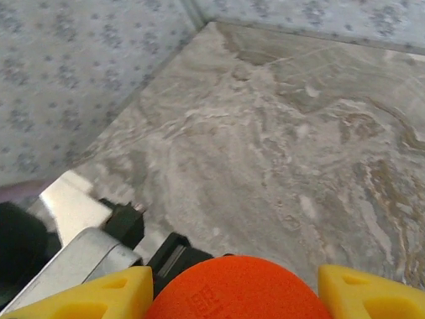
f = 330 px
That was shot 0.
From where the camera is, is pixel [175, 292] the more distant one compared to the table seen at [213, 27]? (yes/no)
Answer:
No
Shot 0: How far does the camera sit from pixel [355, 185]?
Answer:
Along the camera's viewing axis, pixel [355, 185] is 35.1 cm out.
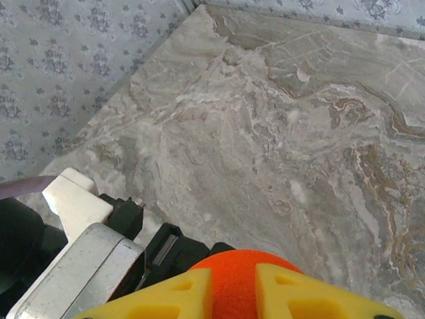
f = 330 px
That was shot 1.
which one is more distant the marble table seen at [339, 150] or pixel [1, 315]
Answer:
Comparing pixel [1, 315] and the marble table seen at [339, 150], the more distant object is the marble table seen at [339, 150].
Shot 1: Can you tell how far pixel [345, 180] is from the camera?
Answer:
The picture puts pixel [345, 180] at a depth of 34.8 cm.
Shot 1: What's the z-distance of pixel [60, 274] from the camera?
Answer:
The camera's distance to pixel [60, 274] comes out to 11.3 cm.
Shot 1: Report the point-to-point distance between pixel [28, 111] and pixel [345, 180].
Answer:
A straight line from pixel [28, 111] to pixel [345, 180] would be 57.5 cm long.
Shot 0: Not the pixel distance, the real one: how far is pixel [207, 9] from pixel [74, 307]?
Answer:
The direct distance between pixel [207, 9] and pixel [74, 307] works out to 74.4 cm.
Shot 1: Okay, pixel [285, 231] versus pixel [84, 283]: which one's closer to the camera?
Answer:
Pixel [285, 231] and pixel [84, 283] differ in depth, and the closer of them is pixel [84, 283].
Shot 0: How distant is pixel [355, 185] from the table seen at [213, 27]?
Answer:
A straight line from the table seen at [213, 27] to pixel [355, 185] would be 48.3 cm long.
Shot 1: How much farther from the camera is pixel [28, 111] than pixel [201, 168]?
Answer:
Relative to the camera, pixel [28, 111] is deeper than pixel [201, 168] by 17.9 cm.
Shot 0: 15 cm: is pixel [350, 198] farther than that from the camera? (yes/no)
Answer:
Yes
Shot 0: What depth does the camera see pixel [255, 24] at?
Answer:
Pixel [255, 24] has a depth from the camera of 62.3 cm.
